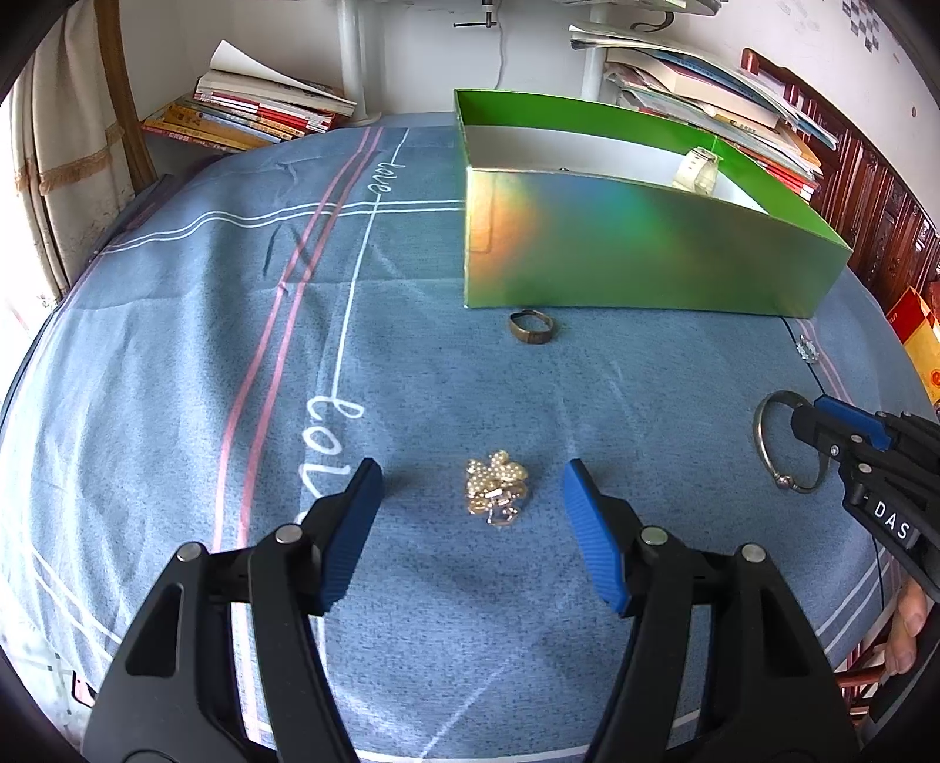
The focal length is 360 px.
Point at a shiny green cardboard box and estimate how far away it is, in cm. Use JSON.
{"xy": [576, 215], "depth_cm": 13.2}
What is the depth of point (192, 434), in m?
0.128
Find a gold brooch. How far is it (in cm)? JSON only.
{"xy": [497, 483], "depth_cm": 11.7}
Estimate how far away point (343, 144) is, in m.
0.325
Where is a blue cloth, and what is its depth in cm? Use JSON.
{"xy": [471, 640], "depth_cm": 9.1}
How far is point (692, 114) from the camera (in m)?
0.265
